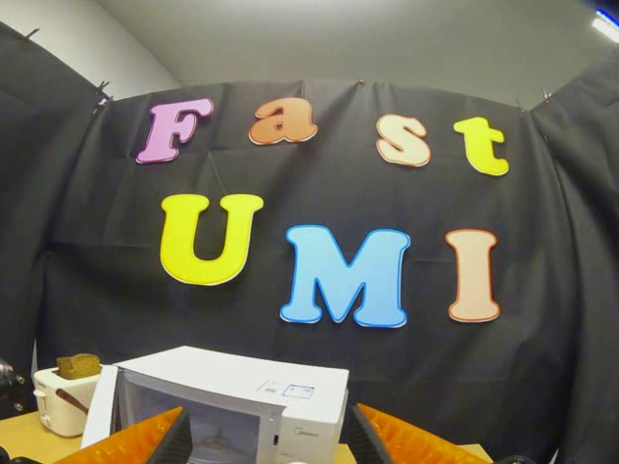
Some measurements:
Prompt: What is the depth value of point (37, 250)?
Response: 85.9 centimetres, roughly.

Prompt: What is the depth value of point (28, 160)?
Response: 82.8 centimetres, roughly.

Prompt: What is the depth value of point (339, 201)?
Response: 89.6 centimetres, roughly.

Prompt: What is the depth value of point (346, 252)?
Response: 85.2 centimetres, roughly.

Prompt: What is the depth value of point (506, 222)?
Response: 80.8 centimetres, roughly.

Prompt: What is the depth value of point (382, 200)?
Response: 88.3 centimetres, roughly.

